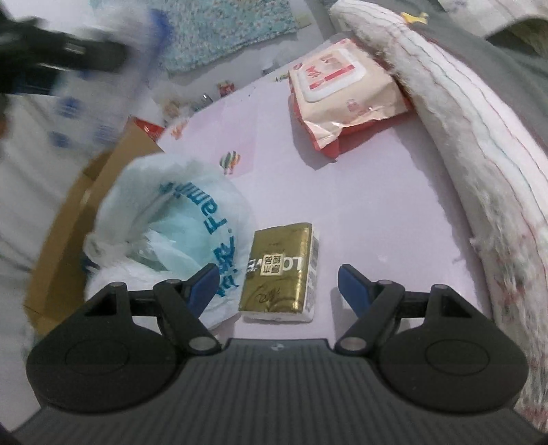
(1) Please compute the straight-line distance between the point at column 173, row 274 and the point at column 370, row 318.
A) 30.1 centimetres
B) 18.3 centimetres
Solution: B)
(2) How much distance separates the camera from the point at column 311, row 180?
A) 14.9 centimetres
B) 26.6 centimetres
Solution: B)
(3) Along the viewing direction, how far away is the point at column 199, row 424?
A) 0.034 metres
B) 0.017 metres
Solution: A)
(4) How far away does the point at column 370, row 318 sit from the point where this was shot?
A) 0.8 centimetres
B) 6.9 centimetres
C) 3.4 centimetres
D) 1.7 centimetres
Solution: B)
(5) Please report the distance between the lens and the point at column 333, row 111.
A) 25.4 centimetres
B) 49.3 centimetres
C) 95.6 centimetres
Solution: A)
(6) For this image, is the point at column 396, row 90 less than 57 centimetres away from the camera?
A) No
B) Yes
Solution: B)
